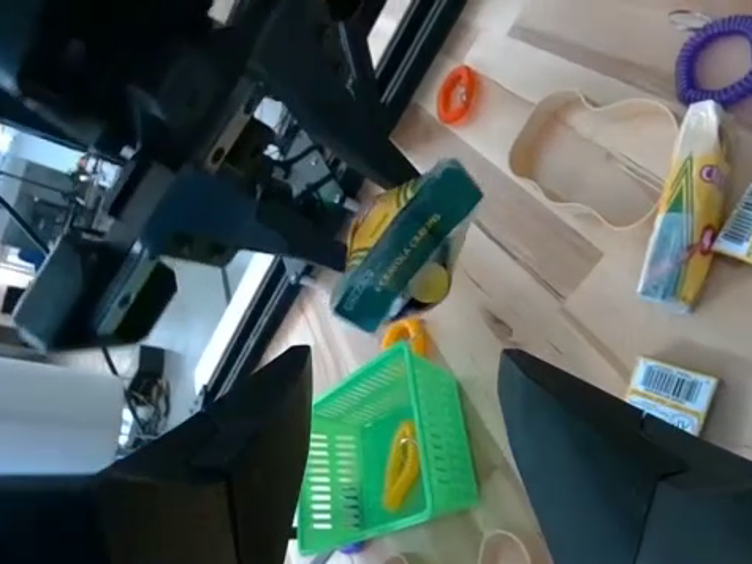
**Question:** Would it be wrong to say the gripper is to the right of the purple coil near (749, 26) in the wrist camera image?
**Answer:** yes

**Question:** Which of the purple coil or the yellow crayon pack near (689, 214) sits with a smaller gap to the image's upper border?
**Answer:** the purple coil

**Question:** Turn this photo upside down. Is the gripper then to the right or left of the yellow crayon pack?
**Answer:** right

